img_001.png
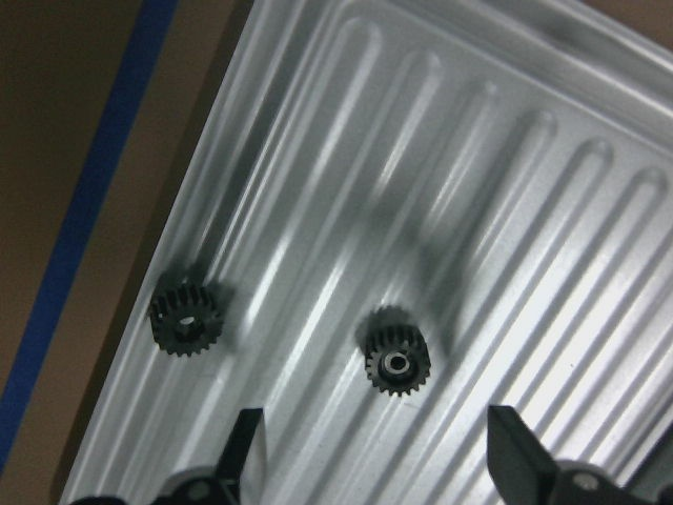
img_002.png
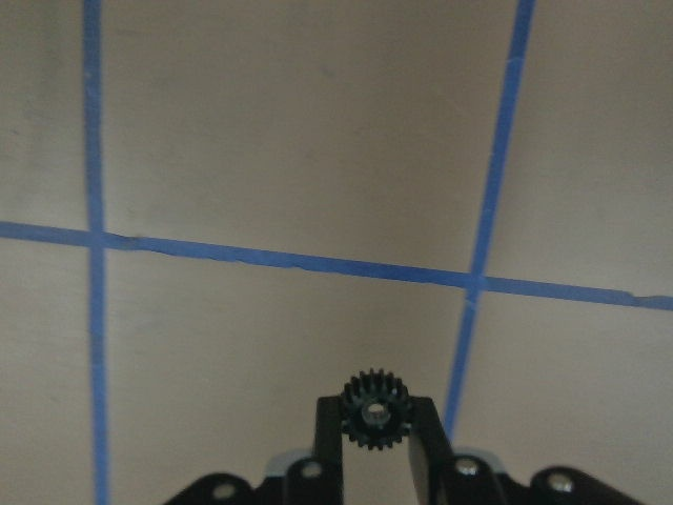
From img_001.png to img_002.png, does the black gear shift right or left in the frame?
Right.

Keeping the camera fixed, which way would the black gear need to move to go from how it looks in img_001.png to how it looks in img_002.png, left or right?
Right.

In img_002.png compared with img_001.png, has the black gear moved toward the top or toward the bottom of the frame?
Toward the bottom.

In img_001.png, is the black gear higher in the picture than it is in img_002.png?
Yes.

